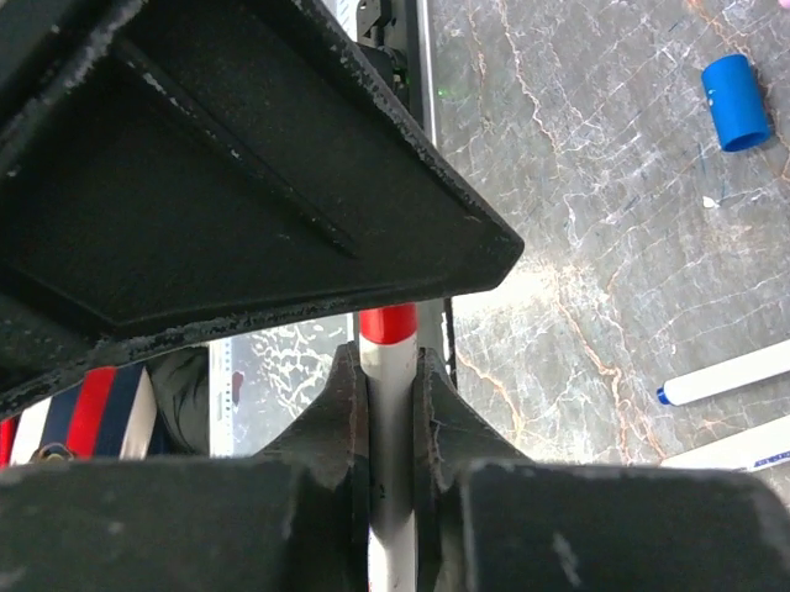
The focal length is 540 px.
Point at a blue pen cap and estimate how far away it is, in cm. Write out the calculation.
Location: (730, 83)
Edge pixels: (722, 58), (749, 148)
Span in the image = sqrt((749 - 722)^2 + (148 - 58)^2) = 94 px
True span ≈ 3.3 cm
Depth = focal length * true span / span in the image = 540 * 3.3 / 94 = 19.0 cm
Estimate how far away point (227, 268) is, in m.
0.087
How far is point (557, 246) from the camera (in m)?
0.264
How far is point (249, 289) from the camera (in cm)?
9.0
